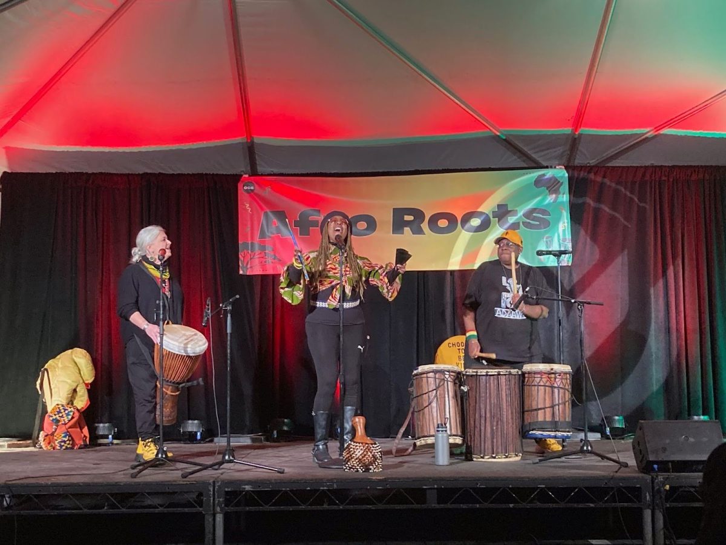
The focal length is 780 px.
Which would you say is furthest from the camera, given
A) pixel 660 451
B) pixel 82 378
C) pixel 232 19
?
pixel 82 378

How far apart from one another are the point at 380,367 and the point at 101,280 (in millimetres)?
2941

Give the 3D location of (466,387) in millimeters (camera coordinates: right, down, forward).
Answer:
(734, 811, 5488)

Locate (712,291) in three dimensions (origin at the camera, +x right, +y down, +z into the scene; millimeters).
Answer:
(3531, 192, 7832)

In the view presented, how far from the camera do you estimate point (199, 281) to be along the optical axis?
7.89 m

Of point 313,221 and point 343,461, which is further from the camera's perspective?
point 313,221

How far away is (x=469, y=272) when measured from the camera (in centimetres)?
796

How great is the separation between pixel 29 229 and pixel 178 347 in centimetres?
339

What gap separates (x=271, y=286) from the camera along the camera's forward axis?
7.93m

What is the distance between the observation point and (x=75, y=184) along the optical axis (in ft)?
25.9

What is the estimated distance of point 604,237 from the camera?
25.9ft

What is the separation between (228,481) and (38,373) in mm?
3829

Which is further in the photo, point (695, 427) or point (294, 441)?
point (294, 441)

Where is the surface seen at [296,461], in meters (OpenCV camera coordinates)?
(-0.48, 1.36, 5.59)

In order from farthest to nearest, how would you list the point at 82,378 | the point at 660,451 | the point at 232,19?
the point at 82,378 > the point at 232,19 > the point at 660,451

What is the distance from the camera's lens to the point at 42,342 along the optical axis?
25.1 ft

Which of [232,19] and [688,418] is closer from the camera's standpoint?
[232,19]

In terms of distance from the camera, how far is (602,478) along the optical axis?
464 cm

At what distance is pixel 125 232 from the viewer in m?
7.91

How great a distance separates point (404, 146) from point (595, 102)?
177 centimetres

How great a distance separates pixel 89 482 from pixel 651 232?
19.2 feet

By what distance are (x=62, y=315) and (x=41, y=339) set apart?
0.31 metres

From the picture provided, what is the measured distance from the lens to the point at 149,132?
7109mm
